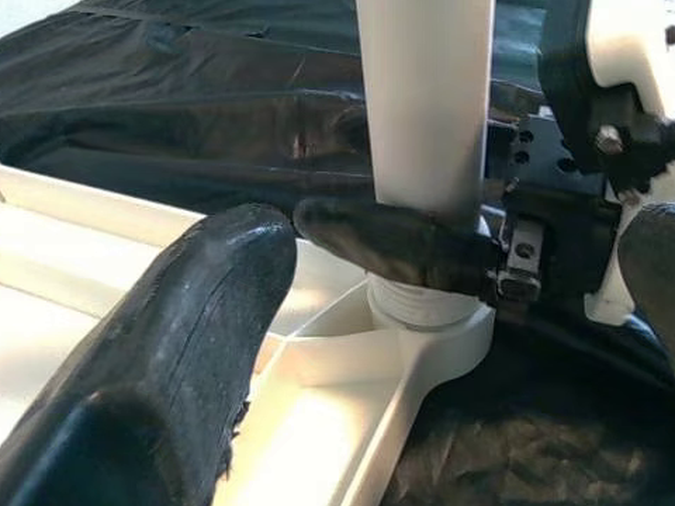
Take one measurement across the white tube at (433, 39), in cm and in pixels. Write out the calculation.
Real span ≈ 4.3 cm
Edge pixels: (360, 39), (491, 39)
Apparent span = 491 - 360 = 131 px
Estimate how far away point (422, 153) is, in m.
0.20
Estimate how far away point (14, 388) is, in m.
0.24
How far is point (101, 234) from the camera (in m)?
0.31
